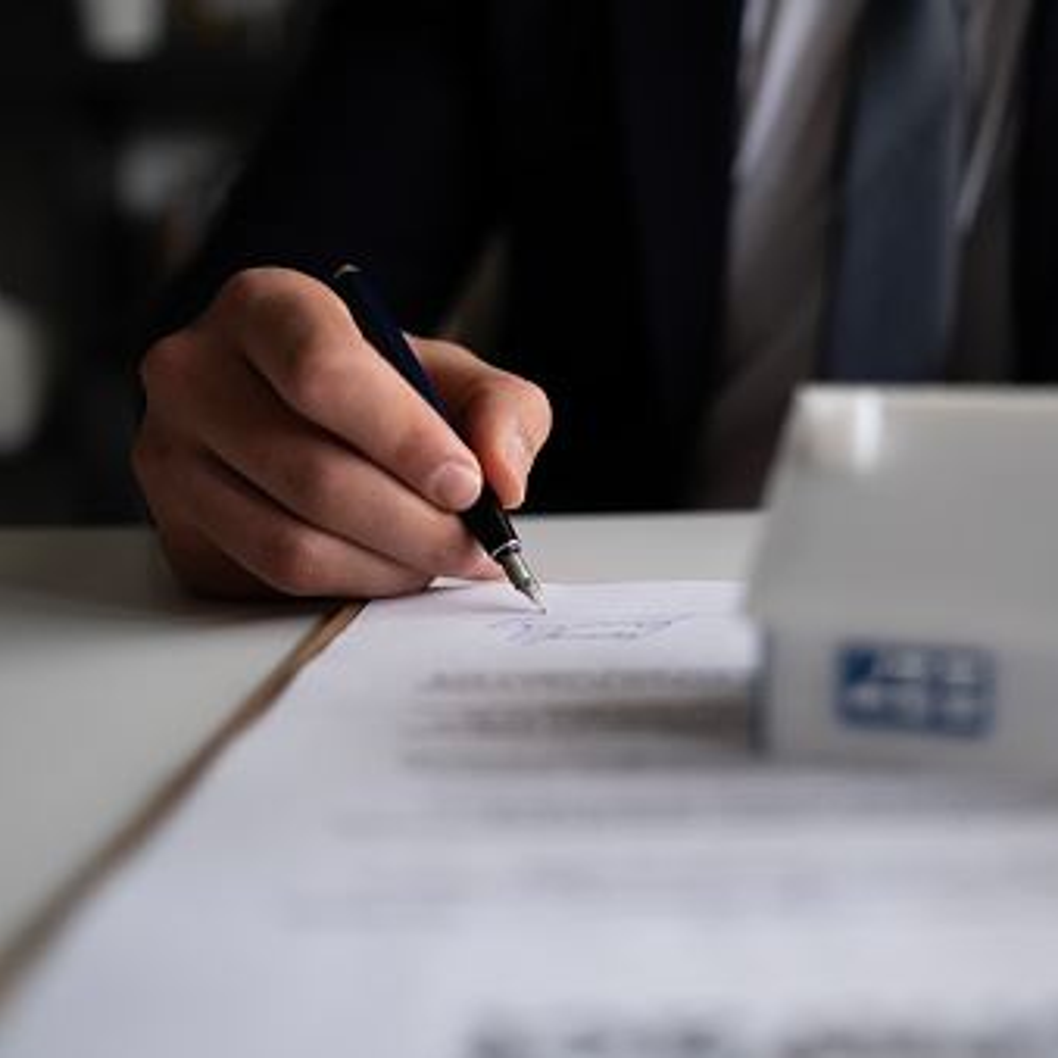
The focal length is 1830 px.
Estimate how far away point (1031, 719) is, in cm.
32.1
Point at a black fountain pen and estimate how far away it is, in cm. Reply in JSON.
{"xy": [419, 379], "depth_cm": 44.2}
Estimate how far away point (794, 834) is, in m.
0.31
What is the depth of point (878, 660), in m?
0.32
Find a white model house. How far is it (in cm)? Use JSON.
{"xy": [981, 578], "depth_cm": 31.8}
